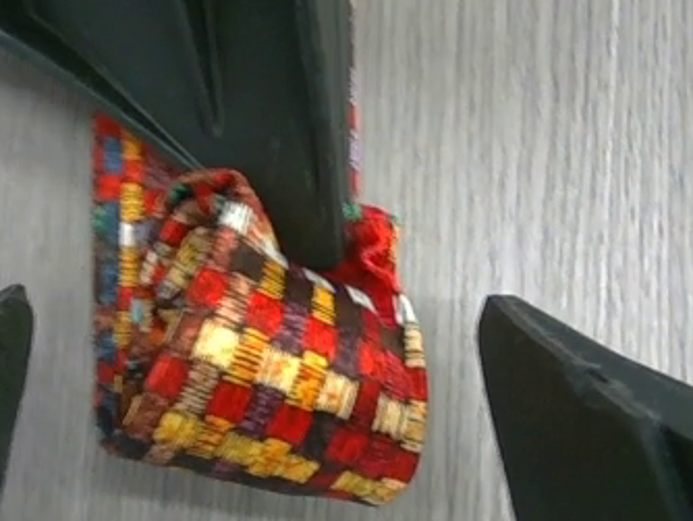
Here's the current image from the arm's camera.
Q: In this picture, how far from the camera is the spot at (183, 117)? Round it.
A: about 15cm
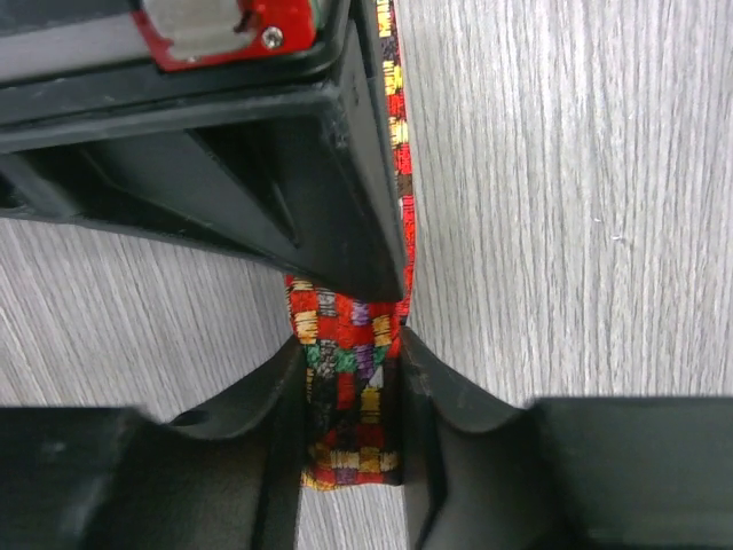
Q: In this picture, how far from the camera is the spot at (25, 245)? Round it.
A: about 15cm
